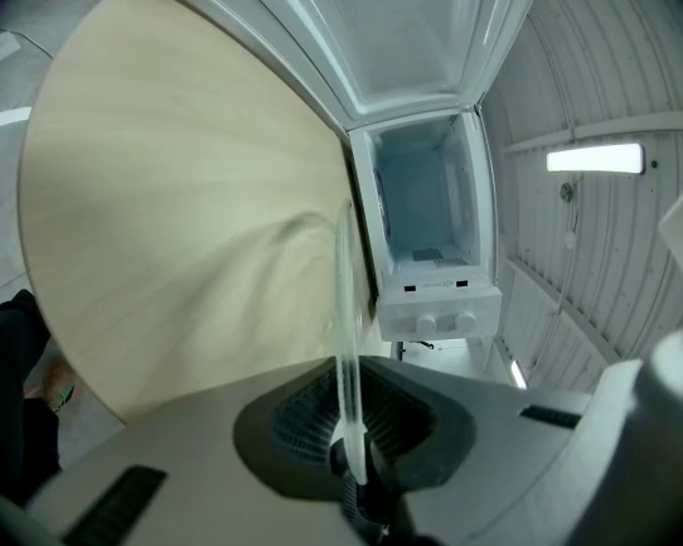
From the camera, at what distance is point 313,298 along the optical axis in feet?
0.606

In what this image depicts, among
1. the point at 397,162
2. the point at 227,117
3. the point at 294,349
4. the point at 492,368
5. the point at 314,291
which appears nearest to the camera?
the point at 227,117

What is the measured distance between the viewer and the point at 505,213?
8.448 feet

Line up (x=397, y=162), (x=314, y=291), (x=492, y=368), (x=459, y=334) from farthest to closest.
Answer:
(x=492, y=368) > (x=397, y=162) > (x=459, y=334) > (x=314, y=291)

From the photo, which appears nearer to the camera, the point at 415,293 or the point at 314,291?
the point at 314,291

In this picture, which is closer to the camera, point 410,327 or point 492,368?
point 410,327

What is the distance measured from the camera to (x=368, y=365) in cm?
9.6

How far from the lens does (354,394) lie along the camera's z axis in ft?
0.326

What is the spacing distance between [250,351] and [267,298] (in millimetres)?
41

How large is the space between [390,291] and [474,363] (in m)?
5.342

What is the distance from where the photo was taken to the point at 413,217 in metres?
0.521

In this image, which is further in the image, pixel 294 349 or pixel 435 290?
pixel 435 290

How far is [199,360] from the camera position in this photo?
0.291 feet

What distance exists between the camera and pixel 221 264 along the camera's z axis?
10.2cm

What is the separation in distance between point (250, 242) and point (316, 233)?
8.6 centimetres

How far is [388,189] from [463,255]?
279mm

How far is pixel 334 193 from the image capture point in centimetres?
26.6

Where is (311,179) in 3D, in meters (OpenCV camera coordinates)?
(-0.035, -0.108, 0.205)

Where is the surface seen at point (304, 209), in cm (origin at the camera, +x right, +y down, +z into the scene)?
(-3.8, -6.5, 18.8)

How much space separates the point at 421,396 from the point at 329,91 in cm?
30.5

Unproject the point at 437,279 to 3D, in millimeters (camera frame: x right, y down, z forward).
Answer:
(187, 14, 345)

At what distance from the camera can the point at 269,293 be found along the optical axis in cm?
14.0

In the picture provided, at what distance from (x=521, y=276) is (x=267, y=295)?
4040 mm
